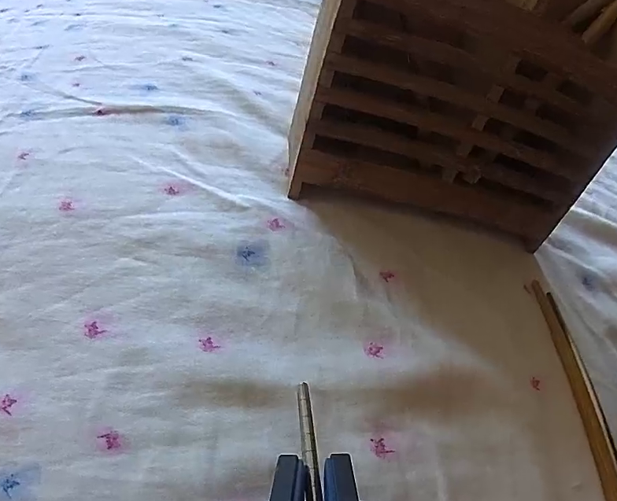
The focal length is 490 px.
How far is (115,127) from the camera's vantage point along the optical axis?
22.7 cm

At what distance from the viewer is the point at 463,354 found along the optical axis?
0.592 feet

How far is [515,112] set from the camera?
18.9 cm

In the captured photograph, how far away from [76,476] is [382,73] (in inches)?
6.77

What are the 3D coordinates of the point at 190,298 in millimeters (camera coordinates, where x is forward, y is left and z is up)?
(165, 41, -16)

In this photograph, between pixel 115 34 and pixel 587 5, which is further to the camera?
pixel 115 34

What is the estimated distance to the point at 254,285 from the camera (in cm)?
17.6

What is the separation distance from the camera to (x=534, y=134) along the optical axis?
0.20 meters

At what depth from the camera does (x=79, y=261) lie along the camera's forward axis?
16.4 centimetres

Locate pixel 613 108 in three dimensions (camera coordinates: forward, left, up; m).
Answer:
(0.183, -0.135, 0.071)

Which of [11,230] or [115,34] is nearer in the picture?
[11,230]

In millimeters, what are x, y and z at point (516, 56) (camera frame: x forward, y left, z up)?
(170, -80, 80)

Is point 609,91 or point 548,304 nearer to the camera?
point 609,91

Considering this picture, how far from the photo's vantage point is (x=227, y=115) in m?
0.26

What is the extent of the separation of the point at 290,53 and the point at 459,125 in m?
0.19

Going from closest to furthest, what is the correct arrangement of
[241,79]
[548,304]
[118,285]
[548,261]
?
[118,285] < [548,304] < [548,261] < [241,79]

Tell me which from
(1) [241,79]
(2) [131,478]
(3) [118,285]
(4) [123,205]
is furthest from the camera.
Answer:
(1) [241,79]

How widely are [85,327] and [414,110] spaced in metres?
0.15

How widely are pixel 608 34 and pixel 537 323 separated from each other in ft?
0.50

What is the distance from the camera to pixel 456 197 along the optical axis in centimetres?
22.4

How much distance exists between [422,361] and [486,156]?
0.327 feet

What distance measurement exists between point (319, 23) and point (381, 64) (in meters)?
0.05

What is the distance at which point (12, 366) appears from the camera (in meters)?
0.13
